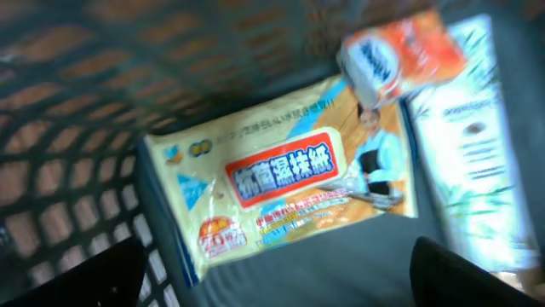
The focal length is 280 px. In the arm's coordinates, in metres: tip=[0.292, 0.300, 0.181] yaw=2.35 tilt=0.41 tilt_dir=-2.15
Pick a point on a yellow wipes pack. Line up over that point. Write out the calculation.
Yellow wipes pack: pixel (292, 169)
Spot straight below the gripper: (286, 187)
Offset right in the image: about 0.005 m
Offset up in the image: about 0.015 m
Image right, in the arm's axes = (cos(yaw), sin(yaw)) = (cos(2.35), sin(2.35)) = (-0.703, 0.711)
Image up, in the arm's axes = (-sin(yaw), cos(yaw)) = (-0.711, -0.703)
Move = offset right * image right + offset up * image up = 0.005 * (-0.703, 0.711) + 0.015 * (-0.711, -0.703) = (-0.014, -0.007) m
Target = tip + move = (0.292, 0.300) + (-0.014, -0.007) = (0.278, 0.293) m
Distance to move = sqrt((-0.014)^2 + (-0.007)^2) = 0.016 m
Already lined up (within 0.02 m)? 0.016 < 0.02, so yes
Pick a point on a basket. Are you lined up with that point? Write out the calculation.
Basket: pixel (123, 68)
Spot straight below the gripper: (286, 187)
Offset right in the image: about -0.078 m
Offset up in the image: about 0.073 m
Image right, in the arm's axes = (cos(yaw), sin(yaw)) = (cos(2.35), sin(2.35)) = (-0.703, 0.711)
Image up, in the arm's axes = (-sin(yaw), cos(yaw)) = (-0.711, -0.703)
Move = offset right * image right + offset up * image up = -0.078 * (-0.703, 0.711) + 0.073 * (-0.711, -0.703) = (0.003, -0.107) m
Target = tip + move = (0.292, 0.300) + (0.003, -0.107) = (0.295, 0.193) m
Distance to move = sqrt(0.003^2 + (-0.107)^2) = 0.107 m
Lined up (within 0.02 m)? 0.107 >= 0.02, so no
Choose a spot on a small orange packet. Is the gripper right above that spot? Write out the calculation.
Small orange packet: pixel (400, 55)
Spot straight below the gripper: (286, 187)
Offset right in the image: about 0.079 m
Offset up in the image: about 0.099 m
Image right, in the arm's axes = (cos(yaw), sin(yaw)) = (cos(2.35), sin(2.35)) = (-0.703, 0.711)
Image up, in the arm's axes = (-sin(yaw), cos(yaw)) = (-0.711, -0.703)
Move = offset right * image right + offset up * image up = 0.079 * (-0.703, 0.711) + 0.099 * (-0.711, -0.703) = (-0.126, -0.013) m
Target = tip + move = (0.292, 0.300) + (-0.126, -0.013) = (0.166, 0.287) m
Distance to move = sqrt((-0.126)^2 + (-0.013)^2) = 0.127 m
Lined up (within 0.02 m)? 0.127 >= 0.02, so no
